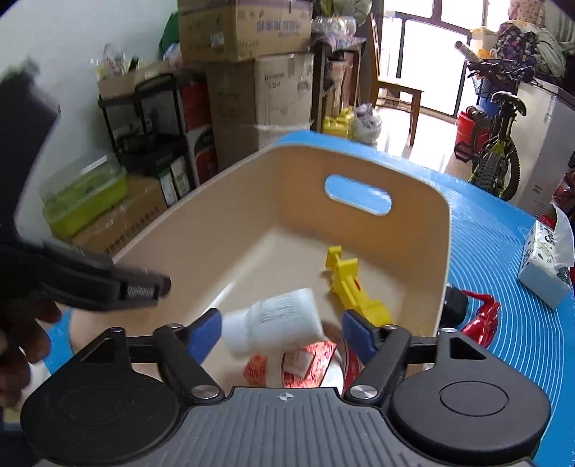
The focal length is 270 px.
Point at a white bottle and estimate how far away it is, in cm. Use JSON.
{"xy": [282, 323], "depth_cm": 15.8}
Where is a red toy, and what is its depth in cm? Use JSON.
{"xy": [482, 328], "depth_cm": 21.4}
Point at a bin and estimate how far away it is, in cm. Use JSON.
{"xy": [252, 235], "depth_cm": 31.3}
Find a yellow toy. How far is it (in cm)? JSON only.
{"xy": [346, 286], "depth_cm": 25.7}
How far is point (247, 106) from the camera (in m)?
0.835
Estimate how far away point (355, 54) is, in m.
1.377
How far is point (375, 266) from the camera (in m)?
0.308
